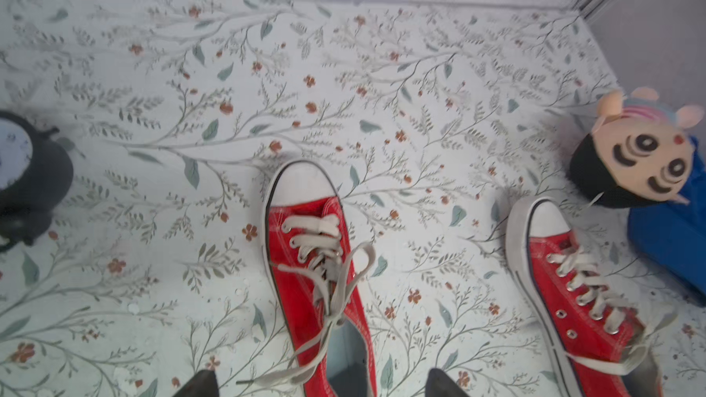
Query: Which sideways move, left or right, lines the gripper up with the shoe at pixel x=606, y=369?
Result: Right
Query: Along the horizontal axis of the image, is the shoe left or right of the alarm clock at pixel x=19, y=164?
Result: Right
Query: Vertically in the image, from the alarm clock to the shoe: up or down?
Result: Down
